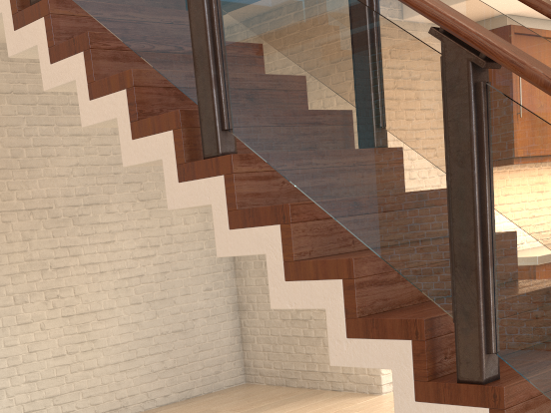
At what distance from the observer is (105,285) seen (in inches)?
271

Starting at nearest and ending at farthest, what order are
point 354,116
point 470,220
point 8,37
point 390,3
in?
point 470,220
point 354,116
point 390,3
point 8,37

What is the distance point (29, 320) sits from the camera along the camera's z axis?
20.8 feet

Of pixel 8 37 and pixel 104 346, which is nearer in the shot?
pixel 8 37

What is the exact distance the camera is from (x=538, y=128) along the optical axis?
241 cm

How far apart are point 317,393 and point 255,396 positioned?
538 millimetres

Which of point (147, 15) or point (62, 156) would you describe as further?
point (62, 156)

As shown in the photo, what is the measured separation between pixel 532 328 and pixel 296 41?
1.19m

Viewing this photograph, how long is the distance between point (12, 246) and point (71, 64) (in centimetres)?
290

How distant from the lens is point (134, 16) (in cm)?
353

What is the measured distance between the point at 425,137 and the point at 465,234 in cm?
32

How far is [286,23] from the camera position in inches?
118

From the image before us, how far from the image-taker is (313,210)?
3.05 metres

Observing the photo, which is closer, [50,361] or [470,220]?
[470,220]

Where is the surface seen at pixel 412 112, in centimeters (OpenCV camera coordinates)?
(39, -26, 268)

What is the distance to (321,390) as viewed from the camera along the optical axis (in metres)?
7.22

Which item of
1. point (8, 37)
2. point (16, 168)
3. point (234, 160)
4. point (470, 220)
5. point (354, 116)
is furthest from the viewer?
point (16, 168)

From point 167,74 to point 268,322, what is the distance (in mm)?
4491

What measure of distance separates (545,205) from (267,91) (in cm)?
106

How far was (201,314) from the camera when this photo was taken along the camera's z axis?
298 inches

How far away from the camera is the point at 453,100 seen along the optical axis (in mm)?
2541

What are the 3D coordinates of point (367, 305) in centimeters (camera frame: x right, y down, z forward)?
(30, 32, 282)

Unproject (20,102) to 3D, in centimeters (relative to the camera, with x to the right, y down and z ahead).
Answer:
(-185, -74, 651)
